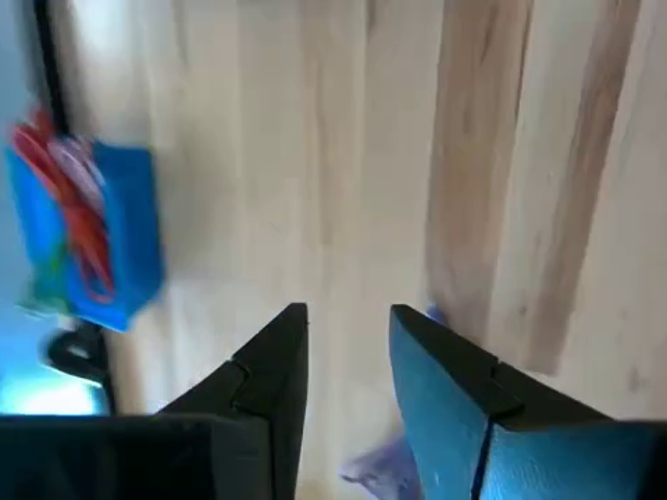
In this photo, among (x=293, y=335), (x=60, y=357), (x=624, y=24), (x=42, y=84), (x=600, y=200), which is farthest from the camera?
(x=60, y=357)

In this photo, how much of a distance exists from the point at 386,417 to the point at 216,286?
17.2 centimetres

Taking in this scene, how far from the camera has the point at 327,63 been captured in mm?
280

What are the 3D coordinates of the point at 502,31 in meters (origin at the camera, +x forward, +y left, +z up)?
(0.237, -0.086, 0.113)

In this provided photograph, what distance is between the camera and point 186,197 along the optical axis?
1.179 feet

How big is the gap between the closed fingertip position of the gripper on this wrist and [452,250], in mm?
186

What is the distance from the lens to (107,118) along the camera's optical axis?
1.211 feet

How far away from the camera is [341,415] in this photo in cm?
35.7

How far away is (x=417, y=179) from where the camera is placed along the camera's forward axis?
27.8 cm

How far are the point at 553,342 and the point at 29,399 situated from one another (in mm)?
2822

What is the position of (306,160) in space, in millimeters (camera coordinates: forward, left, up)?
(305, 19, 61)

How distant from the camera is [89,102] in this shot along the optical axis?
37.2cm

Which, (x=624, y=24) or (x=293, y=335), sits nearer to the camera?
(x=293, y=335)

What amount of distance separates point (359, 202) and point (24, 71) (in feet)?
1.042

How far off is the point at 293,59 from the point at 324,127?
4.7 cm

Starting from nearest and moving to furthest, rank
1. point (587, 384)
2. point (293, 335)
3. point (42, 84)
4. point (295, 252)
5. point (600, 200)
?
point (293, 335)
point (600, 200)
point (587, 384)
point (295, 252)
point (42, 84)

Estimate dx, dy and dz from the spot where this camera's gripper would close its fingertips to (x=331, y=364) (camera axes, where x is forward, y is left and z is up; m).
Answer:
(0.236, 0.006, -0.068)

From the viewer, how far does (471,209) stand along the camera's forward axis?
269 mm

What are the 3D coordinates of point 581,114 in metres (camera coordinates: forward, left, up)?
(0.233, -0.124, 0.068)

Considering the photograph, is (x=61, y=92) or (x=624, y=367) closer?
(x=624, y=367)

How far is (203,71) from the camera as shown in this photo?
0.318m

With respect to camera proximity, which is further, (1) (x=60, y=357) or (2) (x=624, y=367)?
(1) (x=60, y=357)

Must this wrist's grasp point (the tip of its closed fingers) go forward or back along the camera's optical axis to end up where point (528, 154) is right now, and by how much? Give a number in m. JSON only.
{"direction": "forward", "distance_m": 0.139}

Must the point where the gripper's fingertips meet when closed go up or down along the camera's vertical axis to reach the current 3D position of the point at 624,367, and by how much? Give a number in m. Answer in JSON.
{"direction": "down", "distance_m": 0.046}

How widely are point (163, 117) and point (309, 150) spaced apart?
13.0 cm

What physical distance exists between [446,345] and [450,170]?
201 millimetres

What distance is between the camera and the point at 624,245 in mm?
242
